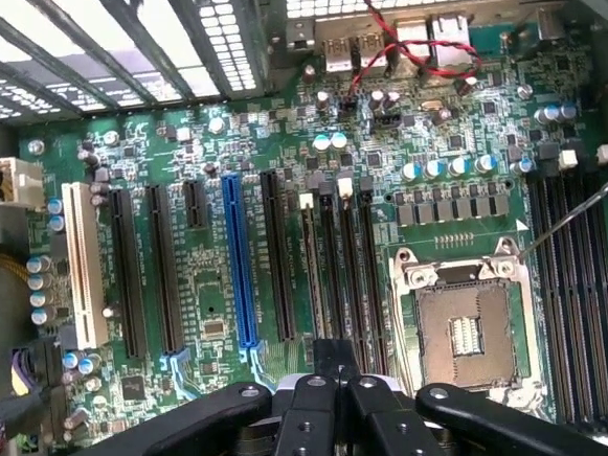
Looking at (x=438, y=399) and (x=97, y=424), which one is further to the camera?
(x=97, y=424)

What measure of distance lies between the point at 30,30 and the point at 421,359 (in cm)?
22.5

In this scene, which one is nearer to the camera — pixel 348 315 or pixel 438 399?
pixel 438 399

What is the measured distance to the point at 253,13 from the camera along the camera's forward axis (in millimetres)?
150

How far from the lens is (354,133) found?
227 millimetres

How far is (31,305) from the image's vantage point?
224 mm

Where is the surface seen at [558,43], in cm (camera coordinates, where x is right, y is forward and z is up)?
(14.1, 22.9, 10.3)

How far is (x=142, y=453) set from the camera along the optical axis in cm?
7.6

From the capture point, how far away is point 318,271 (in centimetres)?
22.1

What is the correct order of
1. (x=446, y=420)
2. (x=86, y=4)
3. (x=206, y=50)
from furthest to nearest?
(x=206, y=50), (x=86, y=4), (x=446, y=420)

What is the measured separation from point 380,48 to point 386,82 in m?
0.020

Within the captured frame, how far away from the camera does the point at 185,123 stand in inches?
8.94

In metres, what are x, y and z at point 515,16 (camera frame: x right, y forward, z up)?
(0.108, 0.210, 0.108)

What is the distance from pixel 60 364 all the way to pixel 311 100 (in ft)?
0.645

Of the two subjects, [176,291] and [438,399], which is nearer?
[438,399]

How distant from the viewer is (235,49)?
0.170 meters

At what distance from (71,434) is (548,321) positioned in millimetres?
260

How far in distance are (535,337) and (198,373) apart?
18.4cm

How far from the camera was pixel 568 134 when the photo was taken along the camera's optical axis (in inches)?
8.97

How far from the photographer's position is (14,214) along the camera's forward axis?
0.717 feet

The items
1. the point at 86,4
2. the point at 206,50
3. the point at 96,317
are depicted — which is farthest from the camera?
the point at 96,317

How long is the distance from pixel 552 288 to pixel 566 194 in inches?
2.04

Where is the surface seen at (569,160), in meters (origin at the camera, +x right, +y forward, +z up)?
(0.134, 0.208, 0.034)
